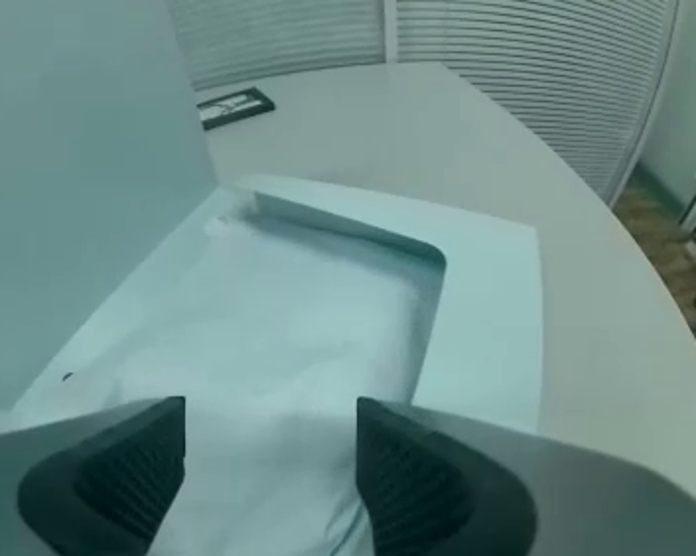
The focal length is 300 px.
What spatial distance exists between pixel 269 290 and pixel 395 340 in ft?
0.326

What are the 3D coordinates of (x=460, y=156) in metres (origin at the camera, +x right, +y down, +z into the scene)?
(0.151, -0.153, 0.374)

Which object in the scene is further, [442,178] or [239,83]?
[239,83]

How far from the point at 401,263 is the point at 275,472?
0.167m

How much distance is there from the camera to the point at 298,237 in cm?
26.2

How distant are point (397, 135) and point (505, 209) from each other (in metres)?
0.196

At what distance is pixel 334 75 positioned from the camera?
0.629 metres

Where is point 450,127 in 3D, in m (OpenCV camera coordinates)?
(0.165, -0.225, 0.431)

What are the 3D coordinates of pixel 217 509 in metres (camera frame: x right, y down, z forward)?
(-0.061, 0.125, 0.126)

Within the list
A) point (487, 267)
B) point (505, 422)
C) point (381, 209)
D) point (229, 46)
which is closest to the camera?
point (505, 422)

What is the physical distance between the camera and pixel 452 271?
18.0 centimetres

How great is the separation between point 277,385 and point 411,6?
0.886 m

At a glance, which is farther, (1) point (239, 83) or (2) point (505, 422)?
(1) point (239, 83)

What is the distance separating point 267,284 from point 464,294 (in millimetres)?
140

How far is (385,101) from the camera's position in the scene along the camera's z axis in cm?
50.6

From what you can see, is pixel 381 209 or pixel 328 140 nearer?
pixel 381 209

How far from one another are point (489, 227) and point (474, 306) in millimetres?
68

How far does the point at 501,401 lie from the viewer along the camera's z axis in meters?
0.133

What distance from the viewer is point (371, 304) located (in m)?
0.215

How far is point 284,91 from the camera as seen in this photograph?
57.2 centimetres

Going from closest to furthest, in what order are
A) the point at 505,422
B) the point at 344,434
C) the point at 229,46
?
the point at 505,422
the point at 344,434
the point at 229,46

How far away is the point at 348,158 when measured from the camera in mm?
374

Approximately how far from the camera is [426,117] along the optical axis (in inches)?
17.86
